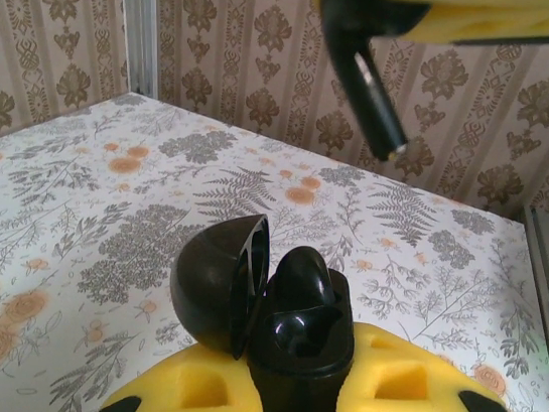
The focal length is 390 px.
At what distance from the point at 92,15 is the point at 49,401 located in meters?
0.61

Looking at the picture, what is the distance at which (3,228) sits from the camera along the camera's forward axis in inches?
15.95

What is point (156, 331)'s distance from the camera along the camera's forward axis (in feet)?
1.08

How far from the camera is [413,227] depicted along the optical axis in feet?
1.67

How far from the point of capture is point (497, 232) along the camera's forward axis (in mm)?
527

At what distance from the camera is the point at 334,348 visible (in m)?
0.07

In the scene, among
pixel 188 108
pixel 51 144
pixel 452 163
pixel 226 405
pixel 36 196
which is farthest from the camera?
pixel 188 108

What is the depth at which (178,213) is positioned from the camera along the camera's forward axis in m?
0.47

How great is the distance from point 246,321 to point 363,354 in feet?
0.07

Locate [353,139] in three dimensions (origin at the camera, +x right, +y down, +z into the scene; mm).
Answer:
(136, -115, 674)

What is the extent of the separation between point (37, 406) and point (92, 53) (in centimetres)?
59.0

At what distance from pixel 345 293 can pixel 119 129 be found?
598 millimetres

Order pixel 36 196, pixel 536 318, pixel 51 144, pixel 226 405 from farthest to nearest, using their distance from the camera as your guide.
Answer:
pixel 51 144, pixel 36 196, pixel 536 318, pixel 226 405

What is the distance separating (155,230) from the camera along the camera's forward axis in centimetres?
43.5

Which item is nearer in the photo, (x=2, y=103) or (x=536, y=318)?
(x=536, y=318)

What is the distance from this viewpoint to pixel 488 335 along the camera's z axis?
373 mm

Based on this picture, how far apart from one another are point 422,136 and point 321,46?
216 mm

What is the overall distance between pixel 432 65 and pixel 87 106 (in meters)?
0.59

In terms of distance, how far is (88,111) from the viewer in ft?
2.13

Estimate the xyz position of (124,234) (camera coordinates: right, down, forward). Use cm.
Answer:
(-15.9, 3.0, 42.3)

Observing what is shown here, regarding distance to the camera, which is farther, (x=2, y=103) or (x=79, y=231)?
(x=2, y=103)

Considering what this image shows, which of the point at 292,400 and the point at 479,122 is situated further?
the point at 479,122

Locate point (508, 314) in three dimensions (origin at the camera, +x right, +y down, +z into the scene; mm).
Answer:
(246, 115, 400)
